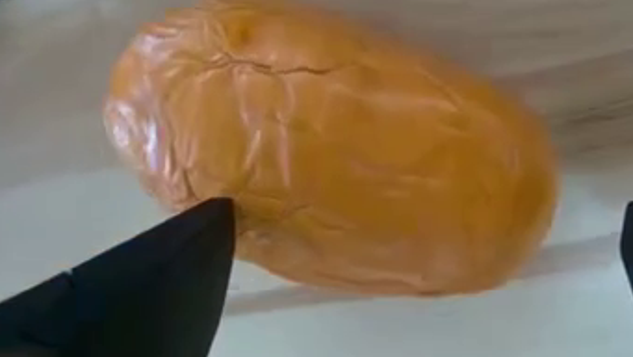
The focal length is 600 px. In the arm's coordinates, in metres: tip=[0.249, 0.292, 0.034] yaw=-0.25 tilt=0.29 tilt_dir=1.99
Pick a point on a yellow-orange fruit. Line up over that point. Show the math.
Yellow-orange fruit: pixel (379, 158)
Going straight down, the gripper lands at: (438, 212)
Gap right in the image ≈ -0.012 m
Gap up in the image ≈ 0.009 m
Image right, in the arm's axes = (cos(yaw), sin(yaw)) = (cos(-0.25), sin(-0.25)) = (0.969, -0.247)
Image up, in the arm's axes = (-sin(yaw), cos(yaw)) = (0.247, 0.969)
Move = gap right × image right + gap up × image up = -0.012 × (0.969, -0.247) + 0.009 × (0.247, 0.969) = (-0.009, 0.012) m
Target = tip + move = (0.249, 0.292) + (-0.009, 0.012) = (0.240, 0.304) m
Distance to move = √((-0.009)² + 0.012²) = 0.015 m
Lined up already (within 0.02 m)? 0.015 < 0.02, so yes
